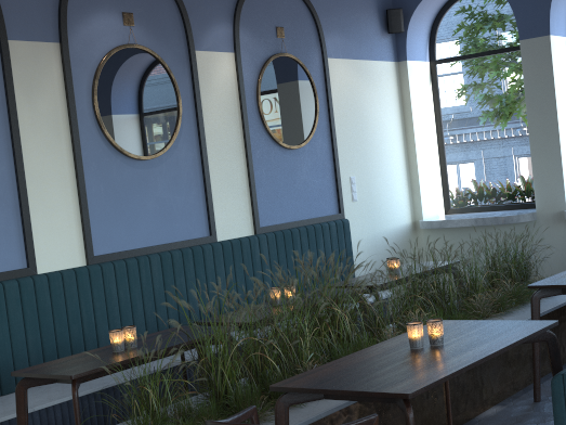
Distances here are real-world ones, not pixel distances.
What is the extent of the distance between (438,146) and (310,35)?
90.3 inches

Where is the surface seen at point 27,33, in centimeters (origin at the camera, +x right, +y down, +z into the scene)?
(-168, -118, 651)

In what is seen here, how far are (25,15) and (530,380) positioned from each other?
4206 mm

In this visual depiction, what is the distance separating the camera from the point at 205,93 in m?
7.78

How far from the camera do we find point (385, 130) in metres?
9.83

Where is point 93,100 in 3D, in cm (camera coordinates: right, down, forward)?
(-132, -79, 688)

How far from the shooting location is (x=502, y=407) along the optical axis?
605 centimetres

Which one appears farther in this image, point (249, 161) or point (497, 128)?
point (497, 128)

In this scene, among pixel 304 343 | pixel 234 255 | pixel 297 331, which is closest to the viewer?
pixel 304 343

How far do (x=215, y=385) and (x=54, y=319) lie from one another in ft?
6.60

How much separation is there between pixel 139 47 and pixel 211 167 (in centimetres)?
114

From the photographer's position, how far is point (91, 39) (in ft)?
22.7

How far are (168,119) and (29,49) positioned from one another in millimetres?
1271

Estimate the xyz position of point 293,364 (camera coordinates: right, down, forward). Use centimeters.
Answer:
(6, 78, 496)

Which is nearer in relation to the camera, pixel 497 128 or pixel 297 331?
pixel 297 331

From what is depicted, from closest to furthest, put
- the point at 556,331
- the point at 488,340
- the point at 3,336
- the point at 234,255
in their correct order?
the point at 488,340 < the point at 3,336 < the point at 556,331 < the point at 234,255

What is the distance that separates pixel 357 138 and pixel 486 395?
3956 mm

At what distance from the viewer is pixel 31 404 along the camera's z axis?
5.74 meters

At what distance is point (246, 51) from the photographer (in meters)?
8.20

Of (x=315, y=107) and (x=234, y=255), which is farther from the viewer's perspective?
(x=315, y=107)

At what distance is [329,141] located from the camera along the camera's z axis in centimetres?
905

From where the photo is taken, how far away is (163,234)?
289 inches

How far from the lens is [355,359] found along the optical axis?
14.3ft
